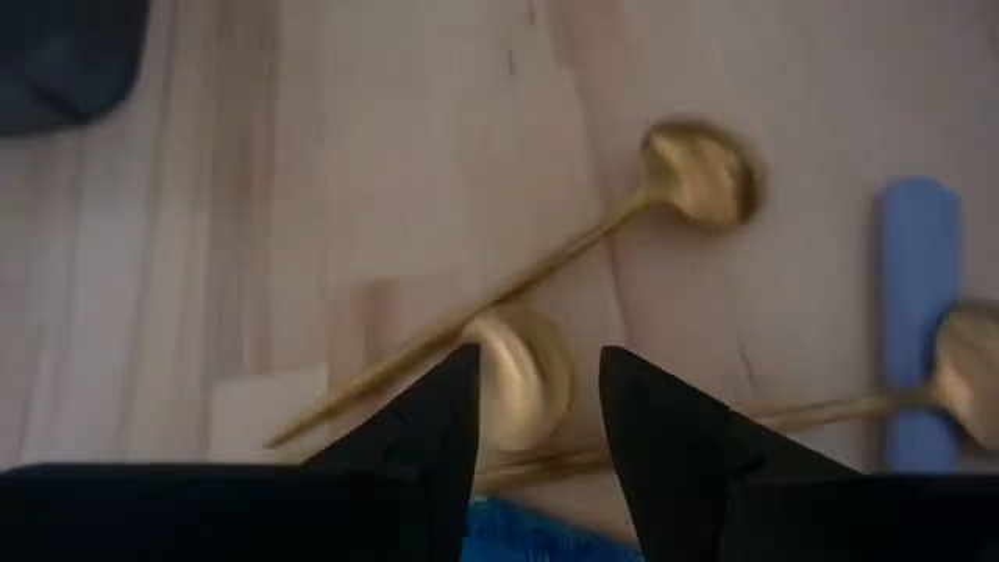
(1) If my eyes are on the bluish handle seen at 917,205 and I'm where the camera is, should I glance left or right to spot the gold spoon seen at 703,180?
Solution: Left
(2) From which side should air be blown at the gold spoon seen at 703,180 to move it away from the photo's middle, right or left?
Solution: Left
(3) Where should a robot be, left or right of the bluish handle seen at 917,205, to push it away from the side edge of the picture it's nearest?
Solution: Right
